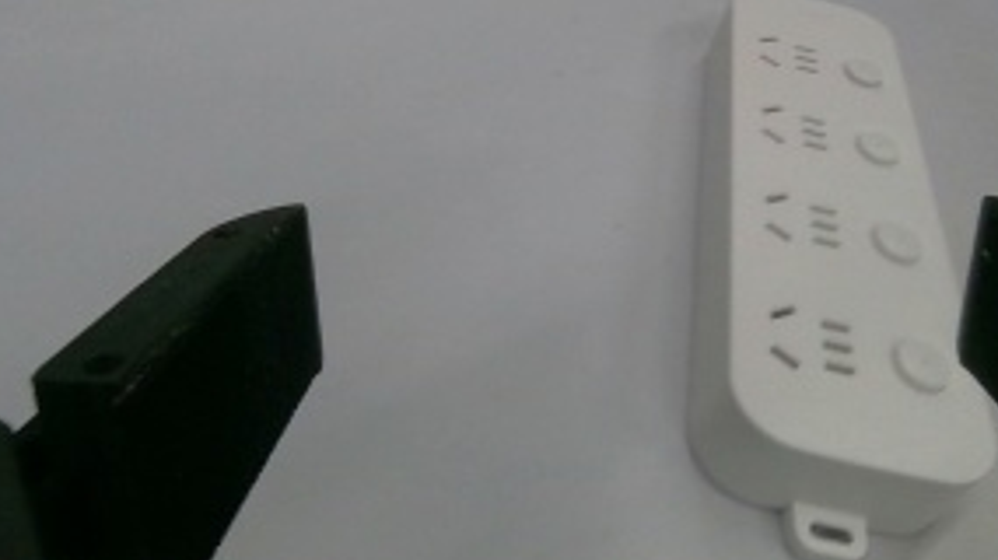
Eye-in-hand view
Prompt: Any idea how wide the strip is in cm?
Response: Around 7.8 centimetres

Prompt: What's the depth of the strip in this frame in cm?
Response: Around 21.3 centimetres

